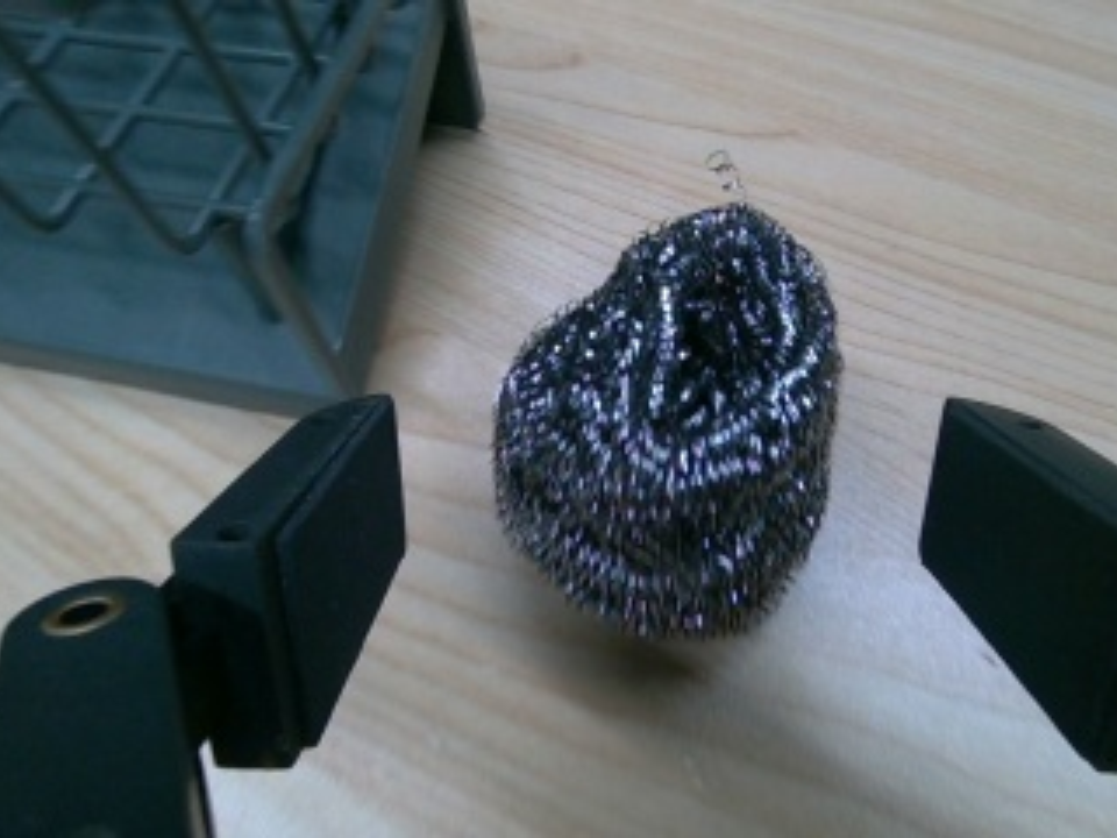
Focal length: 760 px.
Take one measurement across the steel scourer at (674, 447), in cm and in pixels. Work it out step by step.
Actual size ≈ 6.2 cm
Edge pixels: (547, 575), (828, 293)
Size in the image = sqrt((828 - 547)^2 + (575 - 293)^2) = 398 px
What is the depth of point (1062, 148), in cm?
19.1
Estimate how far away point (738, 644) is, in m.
0.141
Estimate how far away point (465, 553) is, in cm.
15.0
